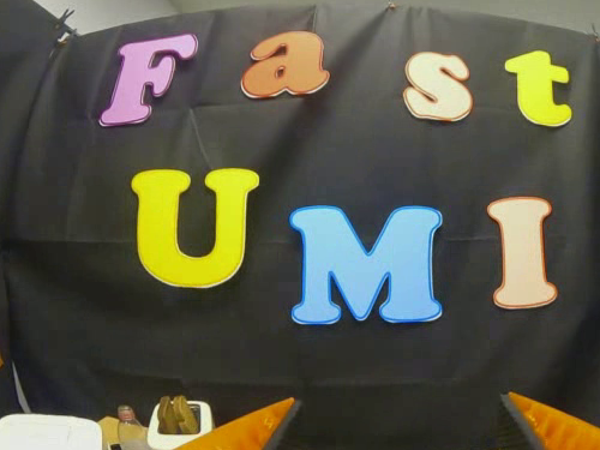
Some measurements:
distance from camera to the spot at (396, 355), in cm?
Roughly 80.9 cm

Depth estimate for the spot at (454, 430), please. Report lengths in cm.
Roughly 74.6 cm

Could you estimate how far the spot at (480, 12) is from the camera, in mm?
Roughly 1028 mm

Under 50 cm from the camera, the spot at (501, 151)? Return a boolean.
False

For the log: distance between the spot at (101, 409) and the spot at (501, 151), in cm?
Roughly 134.3 cm

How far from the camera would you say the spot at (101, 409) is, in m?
Roughly 0.863 m

